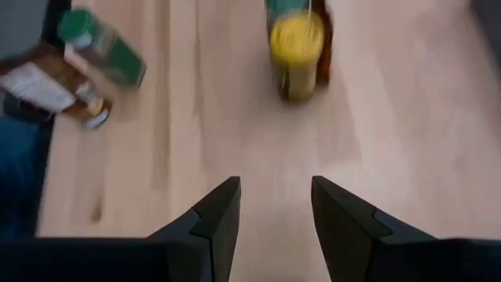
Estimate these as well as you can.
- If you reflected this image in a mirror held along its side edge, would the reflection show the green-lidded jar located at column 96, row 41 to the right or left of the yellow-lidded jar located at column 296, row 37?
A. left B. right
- B. right
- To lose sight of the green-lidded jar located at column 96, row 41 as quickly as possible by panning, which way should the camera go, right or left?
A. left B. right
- B. right
